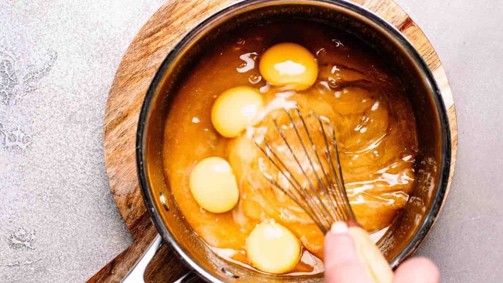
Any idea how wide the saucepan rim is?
Looks like 19.0 centimetres.
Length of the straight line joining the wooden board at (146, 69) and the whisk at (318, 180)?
Straight line: 13.8 centimetres.
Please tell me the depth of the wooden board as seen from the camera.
Roughly 54.7 centimetres from the viewpoint.
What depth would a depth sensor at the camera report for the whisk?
53.4 centimetres or so.
